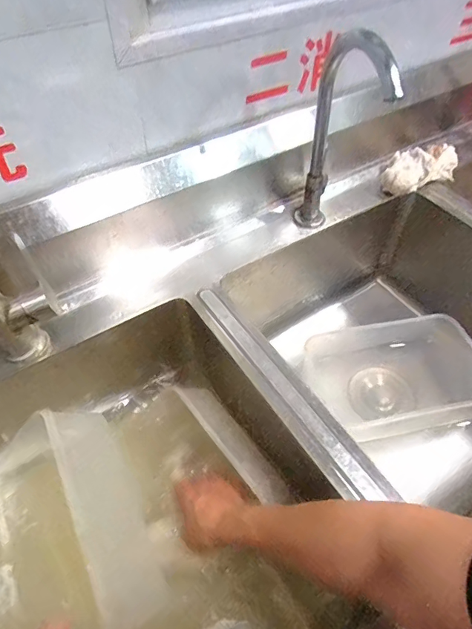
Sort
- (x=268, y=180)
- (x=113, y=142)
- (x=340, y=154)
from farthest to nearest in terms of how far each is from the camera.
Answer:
(x=340, y=154)
(x=268, y=180)
(x=113, y=142)

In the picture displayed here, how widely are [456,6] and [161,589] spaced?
92.1cm

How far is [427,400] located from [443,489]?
0.482 ft

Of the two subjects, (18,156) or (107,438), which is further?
(107,438)

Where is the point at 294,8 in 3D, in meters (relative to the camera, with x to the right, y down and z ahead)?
(0.072, -0.380, 0.546)

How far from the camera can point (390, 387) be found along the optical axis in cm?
73.5

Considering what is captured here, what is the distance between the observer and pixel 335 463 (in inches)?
17.36

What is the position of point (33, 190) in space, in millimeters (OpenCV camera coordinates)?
(-235, -143, 510)

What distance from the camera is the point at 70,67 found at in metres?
0.455

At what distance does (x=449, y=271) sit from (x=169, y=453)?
0.565 metres

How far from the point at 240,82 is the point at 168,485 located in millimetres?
561

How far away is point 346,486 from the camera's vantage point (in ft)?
1.410

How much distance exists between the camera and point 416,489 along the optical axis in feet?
2.195

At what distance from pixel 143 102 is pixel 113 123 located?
0.043 metres

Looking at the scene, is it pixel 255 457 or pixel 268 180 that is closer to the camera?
pixel 255 457

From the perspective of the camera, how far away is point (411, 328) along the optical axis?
708mm

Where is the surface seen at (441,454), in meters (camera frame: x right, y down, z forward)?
(0.312, 0.212, 0.667)

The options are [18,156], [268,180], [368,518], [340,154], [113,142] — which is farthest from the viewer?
[340,154]

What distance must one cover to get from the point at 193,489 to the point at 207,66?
53.1 cm

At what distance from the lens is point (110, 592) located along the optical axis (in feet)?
1.703

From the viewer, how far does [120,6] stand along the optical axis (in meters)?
0.442

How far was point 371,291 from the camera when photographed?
906 mm

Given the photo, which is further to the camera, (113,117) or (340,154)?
(340,154)
